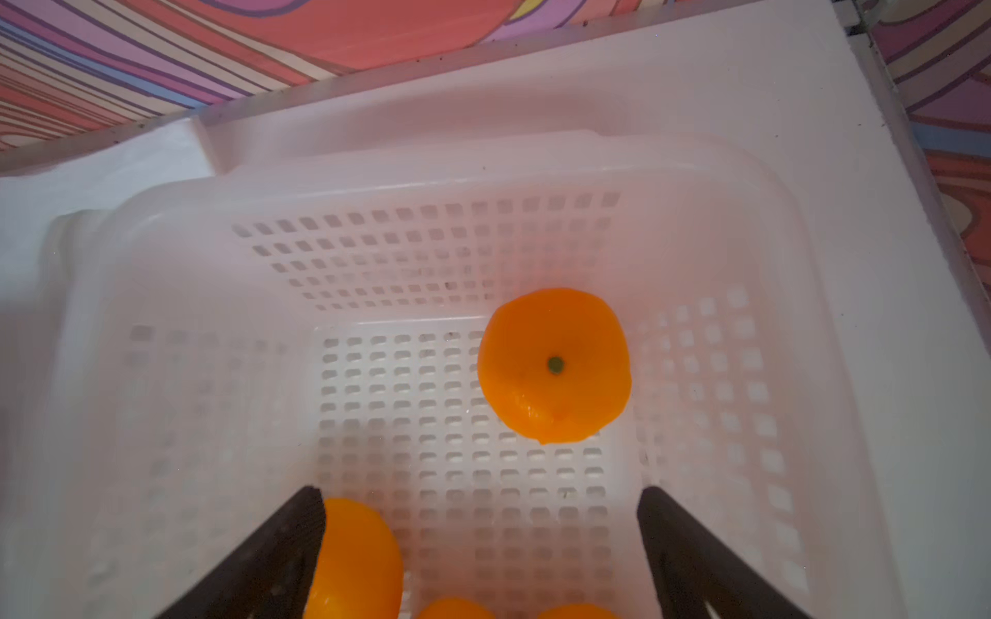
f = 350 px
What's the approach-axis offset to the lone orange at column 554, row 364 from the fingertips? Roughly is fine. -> about 6 cm
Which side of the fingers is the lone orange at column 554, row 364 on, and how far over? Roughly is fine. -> 3 cm right
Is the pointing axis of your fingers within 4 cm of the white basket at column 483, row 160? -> no
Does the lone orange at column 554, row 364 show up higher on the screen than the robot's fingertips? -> yes
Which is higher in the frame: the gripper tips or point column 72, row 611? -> the gripper tips
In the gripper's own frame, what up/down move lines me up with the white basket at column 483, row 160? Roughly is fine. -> 8 cm up
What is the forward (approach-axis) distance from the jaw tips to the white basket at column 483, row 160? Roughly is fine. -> about 8 cm
